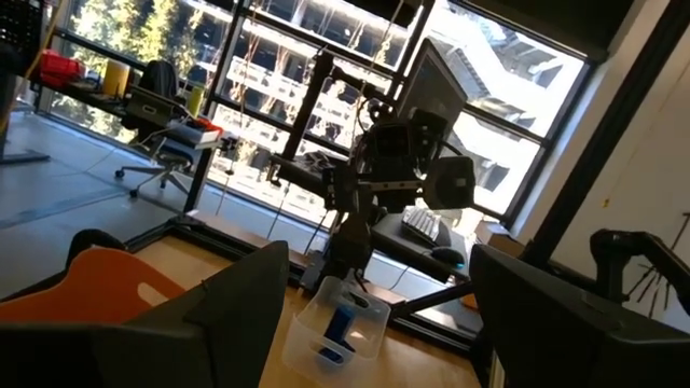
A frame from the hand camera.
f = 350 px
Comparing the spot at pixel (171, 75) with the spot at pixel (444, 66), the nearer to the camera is the spot at pixel (444, 66).
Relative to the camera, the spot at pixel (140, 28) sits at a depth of 3.35 m.
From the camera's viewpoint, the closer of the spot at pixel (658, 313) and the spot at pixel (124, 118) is the spot at pixel (124, 118).
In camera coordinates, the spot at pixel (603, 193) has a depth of 3.19 m.
